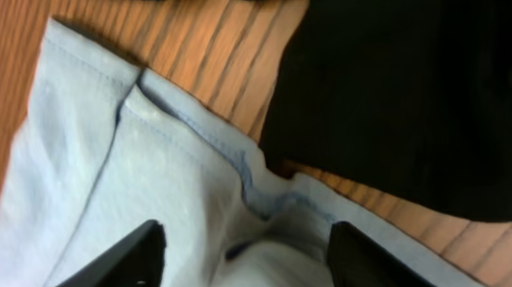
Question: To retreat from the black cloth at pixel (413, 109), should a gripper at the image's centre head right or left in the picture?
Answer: left

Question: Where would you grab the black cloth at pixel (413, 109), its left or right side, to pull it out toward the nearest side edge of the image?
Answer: right

